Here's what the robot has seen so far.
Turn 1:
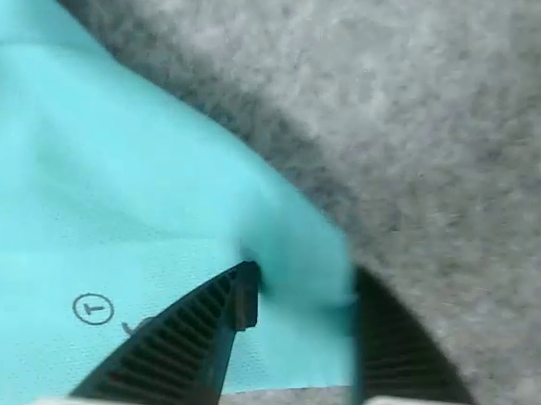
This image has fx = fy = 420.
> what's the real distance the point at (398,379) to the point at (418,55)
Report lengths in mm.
84
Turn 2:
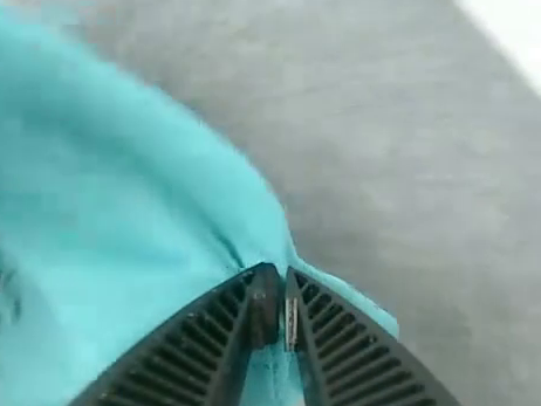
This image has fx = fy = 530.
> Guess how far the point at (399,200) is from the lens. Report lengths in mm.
333
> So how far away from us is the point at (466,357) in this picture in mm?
319
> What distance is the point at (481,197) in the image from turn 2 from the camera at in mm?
340
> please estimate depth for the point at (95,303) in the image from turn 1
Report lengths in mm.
141
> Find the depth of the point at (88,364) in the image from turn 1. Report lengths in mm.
149
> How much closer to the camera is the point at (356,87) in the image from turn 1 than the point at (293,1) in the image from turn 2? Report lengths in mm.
231
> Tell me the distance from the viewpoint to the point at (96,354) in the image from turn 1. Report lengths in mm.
148
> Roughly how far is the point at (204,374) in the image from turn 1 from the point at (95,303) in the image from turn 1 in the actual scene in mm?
67
